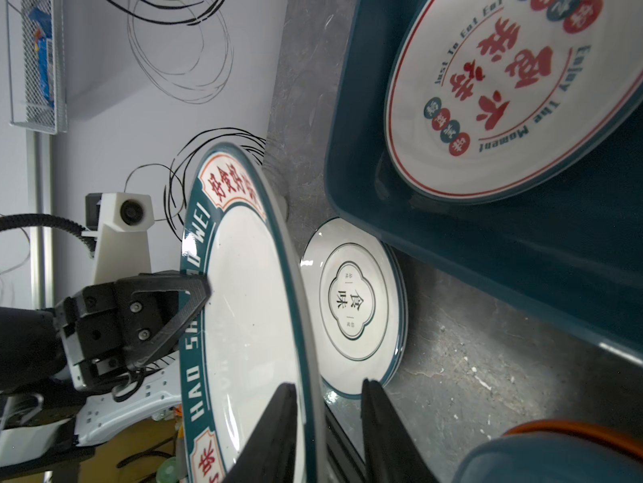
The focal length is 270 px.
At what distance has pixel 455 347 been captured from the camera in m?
0.23

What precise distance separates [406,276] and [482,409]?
0.399 feet

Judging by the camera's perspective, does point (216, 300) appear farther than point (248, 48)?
No

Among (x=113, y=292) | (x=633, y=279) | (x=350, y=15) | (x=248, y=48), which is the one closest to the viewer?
(x=633, y=279)

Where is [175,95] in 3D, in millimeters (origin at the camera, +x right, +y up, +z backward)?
(-312, 291, -582)

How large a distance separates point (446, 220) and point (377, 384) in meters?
0.18

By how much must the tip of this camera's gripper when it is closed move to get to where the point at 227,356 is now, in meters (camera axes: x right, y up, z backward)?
(-0.068, -0.027, -0.100)

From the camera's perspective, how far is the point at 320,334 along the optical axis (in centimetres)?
39.1

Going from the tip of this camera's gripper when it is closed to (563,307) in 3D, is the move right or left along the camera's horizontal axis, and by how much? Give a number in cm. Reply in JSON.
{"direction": "right", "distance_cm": 11.2}

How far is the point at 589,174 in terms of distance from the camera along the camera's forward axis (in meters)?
0.16

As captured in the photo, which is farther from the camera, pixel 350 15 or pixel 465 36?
pixel 350 15

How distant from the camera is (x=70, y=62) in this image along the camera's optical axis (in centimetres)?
48.9

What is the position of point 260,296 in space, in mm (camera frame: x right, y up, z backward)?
(-35, -29, -154)

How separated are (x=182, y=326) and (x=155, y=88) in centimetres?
55.4

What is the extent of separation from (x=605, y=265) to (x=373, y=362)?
0.707ft

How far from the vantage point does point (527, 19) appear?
18.4 cm

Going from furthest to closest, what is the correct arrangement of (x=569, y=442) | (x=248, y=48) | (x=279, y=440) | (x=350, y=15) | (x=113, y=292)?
(x=248, y=48) > (x=350, y=15) > (x=113, y=292) > (x=569, y=442) > (x=279, y=440)

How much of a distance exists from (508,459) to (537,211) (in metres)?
0.14

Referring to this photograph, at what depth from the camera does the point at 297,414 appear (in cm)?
8.3

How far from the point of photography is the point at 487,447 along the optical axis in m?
0.13

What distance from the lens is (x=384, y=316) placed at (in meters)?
0.29

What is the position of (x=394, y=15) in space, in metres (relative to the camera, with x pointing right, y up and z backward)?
(0.071, 0.206, -0.259)

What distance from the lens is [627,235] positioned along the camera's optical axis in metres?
0.15

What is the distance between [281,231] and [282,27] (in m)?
0.72

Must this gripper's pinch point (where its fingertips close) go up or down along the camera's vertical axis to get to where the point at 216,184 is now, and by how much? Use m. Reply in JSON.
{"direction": "up", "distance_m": 0.082}

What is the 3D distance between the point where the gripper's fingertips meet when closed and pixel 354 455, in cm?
31.7

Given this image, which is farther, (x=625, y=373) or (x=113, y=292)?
(x=113, y=292)
